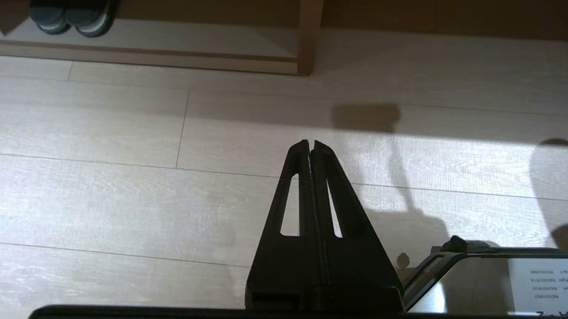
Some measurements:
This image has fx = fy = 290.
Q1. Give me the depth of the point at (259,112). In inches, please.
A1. 26.9

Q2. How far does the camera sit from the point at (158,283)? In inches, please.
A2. 24.3

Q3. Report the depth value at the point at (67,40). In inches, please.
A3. 25.7

